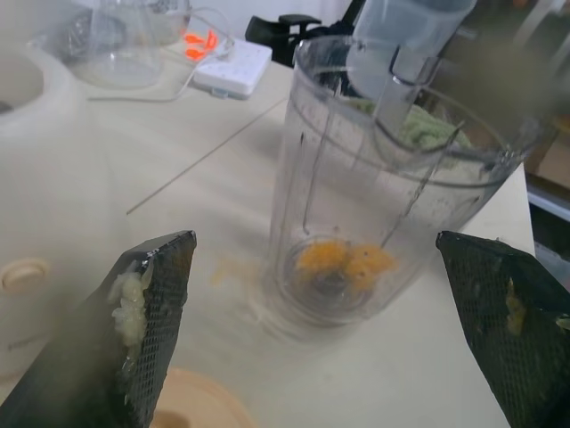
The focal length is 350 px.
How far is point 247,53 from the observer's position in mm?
570

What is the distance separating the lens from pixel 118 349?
0.06 m

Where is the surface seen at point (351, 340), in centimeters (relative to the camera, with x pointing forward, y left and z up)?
(26.0, -5.0, -9.3)

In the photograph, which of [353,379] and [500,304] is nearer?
[500,304]

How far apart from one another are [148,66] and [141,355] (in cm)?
52.5

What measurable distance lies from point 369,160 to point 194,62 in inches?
19.76

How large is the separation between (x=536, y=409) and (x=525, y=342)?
0.036 feet

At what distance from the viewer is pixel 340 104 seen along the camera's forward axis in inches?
5.49

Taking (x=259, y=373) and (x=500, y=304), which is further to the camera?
(x=259, y=373)

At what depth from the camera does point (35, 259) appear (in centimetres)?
15.9

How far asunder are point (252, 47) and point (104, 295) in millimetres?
616

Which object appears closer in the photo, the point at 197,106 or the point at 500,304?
the point at 500,304

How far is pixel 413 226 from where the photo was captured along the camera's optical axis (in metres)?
0.16

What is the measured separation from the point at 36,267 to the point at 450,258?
0.571 feet

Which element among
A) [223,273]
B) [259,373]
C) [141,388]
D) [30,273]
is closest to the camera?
[141,388]

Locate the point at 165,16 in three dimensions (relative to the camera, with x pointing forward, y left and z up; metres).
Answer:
(0.576, 0.196, 0.330)

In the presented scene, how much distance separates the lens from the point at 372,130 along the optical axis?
134 mm

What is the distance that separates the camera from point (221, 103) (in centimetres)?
48.3

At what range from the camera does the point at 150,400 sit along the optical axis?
0.216 ft

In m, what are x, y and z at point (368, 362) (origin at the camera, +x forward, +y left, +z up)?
(0.249, -0.060, -0.105)

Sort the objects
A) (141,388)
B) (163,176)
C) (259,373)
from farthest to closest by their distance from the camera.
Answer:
1. (163,176)
2. (259,373)
3. (141,388)

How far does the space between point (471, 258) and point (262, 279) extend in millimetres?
216

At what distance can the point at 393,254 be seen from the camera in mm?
181
